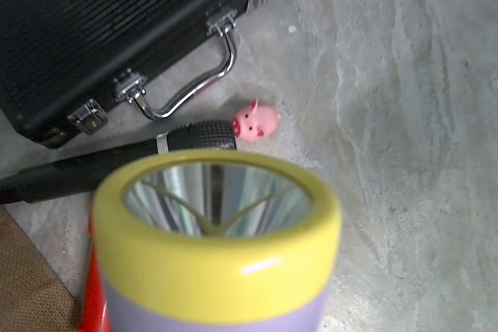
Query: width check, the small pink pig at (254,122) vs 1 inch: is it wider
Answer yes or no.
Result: yes
